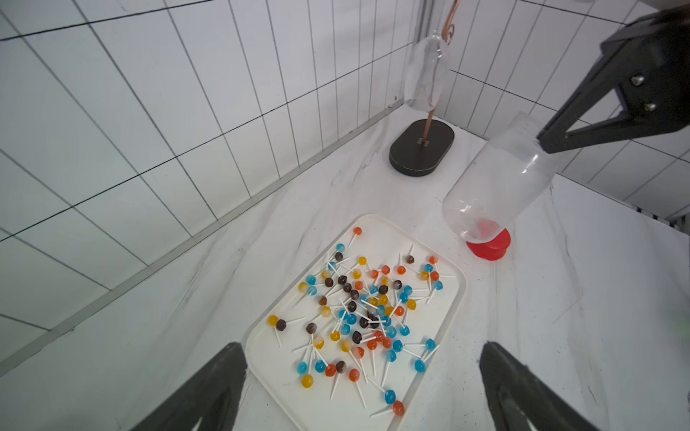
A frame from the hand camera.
[request] I need to line up with the white tray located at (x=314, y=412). How far sideways? A rough figure will do.
[reply] 2 inches to the left
[request] Along the gripper's pointing direction, how far is the fingertip plane from the white tray? A rough figure will do.
[reply] 4 inches
[request] up or down in the cam view to aim at the white tray
[reply] Down
